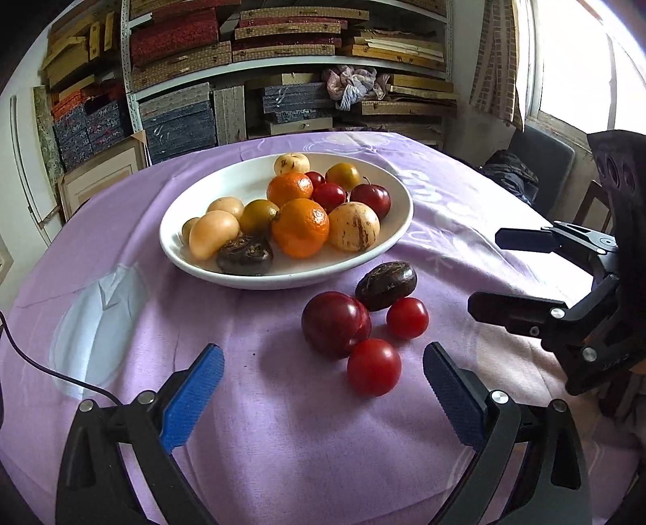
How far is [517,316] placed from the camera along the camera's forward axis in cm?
9.0

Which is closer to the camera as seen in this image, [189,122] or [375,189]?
[375,189]

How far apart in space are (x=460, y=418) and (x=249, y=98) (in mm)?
1515

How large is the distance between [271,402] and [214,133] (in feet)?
4.47

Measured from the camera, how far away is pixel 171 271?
0.21 m

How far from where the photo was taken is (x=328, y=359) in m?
0.15

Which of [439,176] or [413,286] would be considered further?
[439,176]

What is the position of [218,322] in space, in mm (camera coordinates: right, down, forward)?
(-77, 34, 169)

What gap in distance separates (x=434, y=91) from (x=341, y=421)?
1.67 metres

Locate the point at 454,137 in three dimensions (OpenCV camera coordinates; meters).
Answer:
(0.885, -0.935, 1.336)

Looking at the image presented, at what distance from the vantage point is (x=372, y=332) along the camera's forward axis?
16.4cm

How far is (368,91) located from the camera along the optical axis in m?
1.06

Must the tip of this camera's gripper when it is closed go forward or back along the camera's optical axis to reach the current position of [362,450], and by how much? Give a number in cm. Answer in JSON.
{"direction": "back", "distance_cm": 2.2}

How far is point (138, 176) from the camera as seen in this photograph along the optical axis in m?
0.47

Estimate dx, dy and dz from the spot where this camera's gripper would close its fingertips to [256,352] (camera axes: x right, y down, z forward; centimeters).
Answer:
(-4.4, 1.6, 2.3)

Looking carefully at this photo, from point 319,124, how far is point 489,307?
137.5cm

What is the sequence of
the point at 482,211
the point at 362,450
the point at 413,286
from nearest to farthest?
the point at 362,450
the point at 413,286
the point at 482,211

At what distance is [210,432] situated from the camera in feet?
0.37

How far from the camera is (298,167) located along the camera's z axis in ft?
0.95

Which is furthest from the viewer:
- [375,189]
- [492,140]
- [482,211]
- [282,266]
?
[492,140]

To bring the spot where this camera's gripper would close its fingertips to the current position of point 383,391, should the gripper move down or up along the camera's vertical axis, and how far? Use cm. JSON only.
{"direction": "down", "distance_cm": 2.7}

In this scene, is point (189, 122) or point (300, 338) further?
point (189, 122)

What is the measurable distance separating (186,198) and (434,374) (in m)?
0.29

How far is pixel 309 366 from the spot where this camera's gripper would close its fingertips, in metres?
0.03

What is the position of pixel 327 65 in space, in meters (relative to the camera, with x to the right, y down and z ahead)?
(0.018, -1.186, 1.041)

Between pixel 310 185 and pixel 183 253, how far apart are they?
137mm

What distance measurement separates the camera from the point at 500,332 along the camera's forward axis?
0.15 metres
